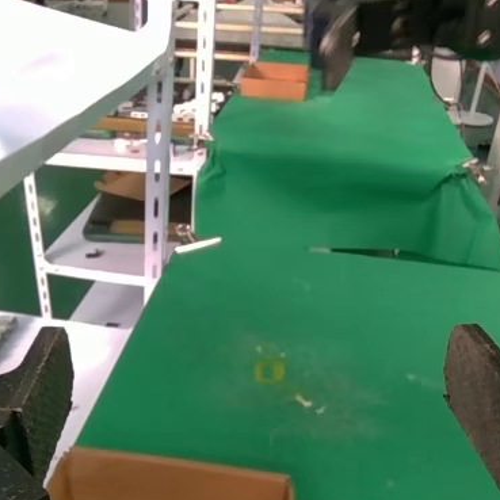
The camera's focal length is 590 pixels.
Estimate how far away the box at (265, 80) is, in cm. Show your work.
Actual span ≈ 18.4 cm
Opposite edges: (241, 79), (306, 83)
Apparent span = √((306 − 241)² + (83 − 79)²) = 65 px
Distance from the camera = focal length × actual span ÷ apparent span = 590 × 18.4 ÷ 65 = 167.0 cm
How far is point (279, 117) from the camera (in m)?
1.521
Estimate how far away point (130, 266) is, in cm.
178.2
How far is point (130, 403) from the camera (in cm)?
57.7
